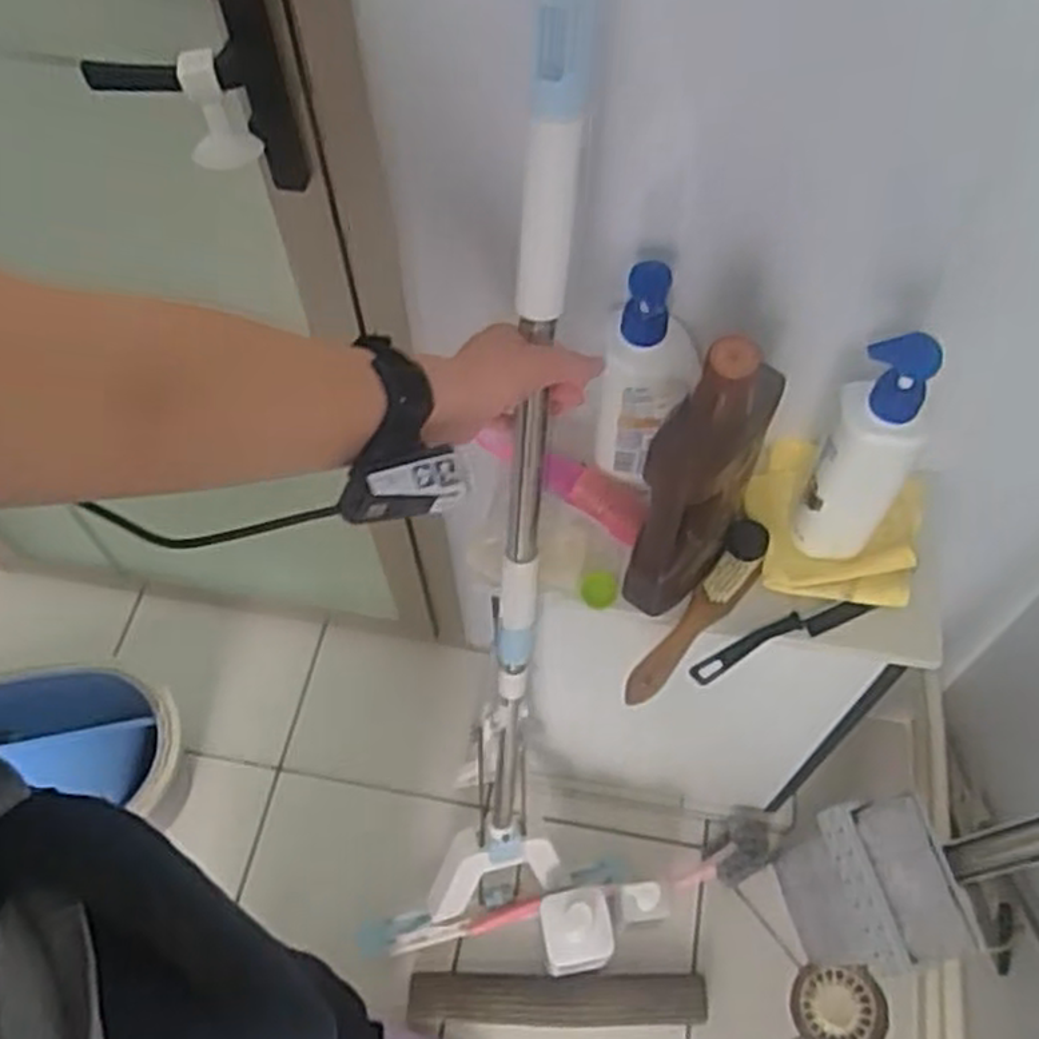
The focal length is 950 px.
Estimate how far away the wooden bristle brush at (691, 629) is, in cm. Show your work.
Opposite edges: (756, 561), (627, 705)
Physical size across the view ≈ 16.1 cm
Size in pixels = √((756 - 627)² + (705 - 561)²) = 193 px
Distance = focal length × physical size / size in pixels = 950 × 16.1 / 193 = 79.2 cm
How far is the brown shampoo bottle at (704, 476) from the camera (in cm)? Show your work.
Opposite edges: (746, 338), (642, 613)
Physical size across the view ≈ 22.2 cm
Size in pixels = √((746 - 642)² + (613 - 338)²) = 294 px
Distance = focal length × physical size / size in pixels = 950 × 22.2 / 294 = 71.7 cm
